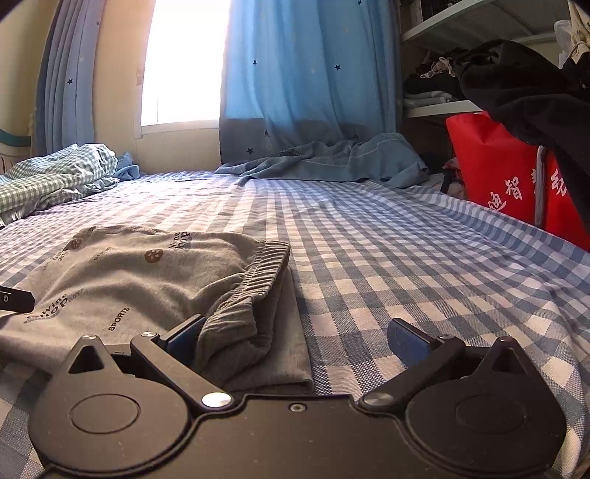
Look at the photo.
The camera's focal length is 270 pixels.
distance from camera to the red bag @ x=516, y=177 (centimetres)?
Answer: 38 cm.
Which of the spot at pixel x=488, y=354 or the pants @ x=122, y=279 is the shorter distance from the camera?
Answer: The spot at pixel x=488, y=354.
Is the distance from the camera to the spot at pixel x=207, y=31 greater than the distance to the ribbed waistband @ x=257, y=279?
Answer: Yes.
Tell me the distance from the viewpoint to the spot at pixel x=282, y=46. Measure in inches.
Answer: 46 in.
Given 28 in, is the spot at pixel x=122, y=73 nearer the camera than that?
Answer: No.
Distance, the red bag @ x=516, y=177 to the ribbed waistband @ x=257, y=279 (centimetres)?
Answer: 51 cm.
